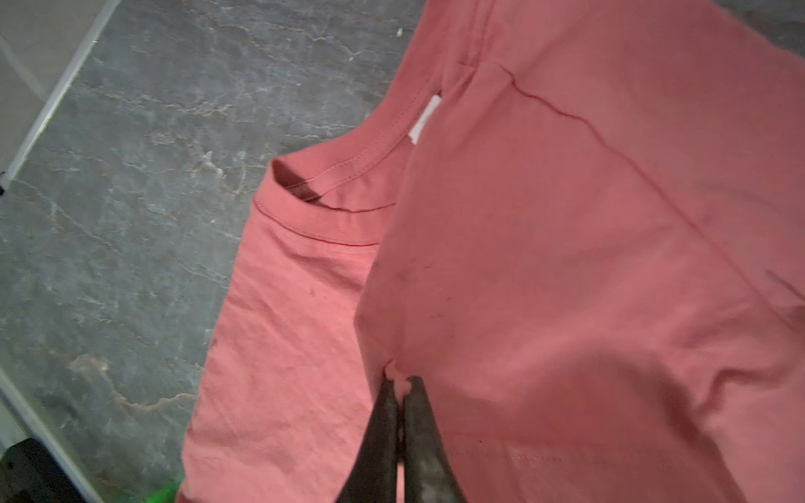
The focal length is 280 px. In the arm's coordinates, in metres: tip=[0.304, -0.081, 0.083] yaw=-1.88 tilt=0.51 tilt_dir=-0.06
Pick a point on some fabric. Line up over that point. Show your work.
Fabric: at (563, 255)
Where the gripper would land: (400, 402)
Error right in the image ≈ 0.078 m
Error up in the image ≈ 0.044 m
Image right, in the arm's axes = (cos(yaw), sin(yaw)) = (cos(-1.88), sin(-1.88)) = (-0.304, -0.953)
Image up, in the arm's axes = (-sin(yaw), cos(yaw)) = (0.953, -0.304)
Move = error right × image right + error up × image up = 0.078 × (-0.304, -0.953) + 0.044 × (0.953, -0.304) = (0.018, -0.088) m
New position = tip + move = (0.304, -0.081) + (0.018, -0.088) = (0.322, -0.169) m
Distance to move = √(0.018² + (-0.088)²) = 0.090 m
Lined up to begin with (within 0.02 m)? 0.090 ≥ 0.02, so no
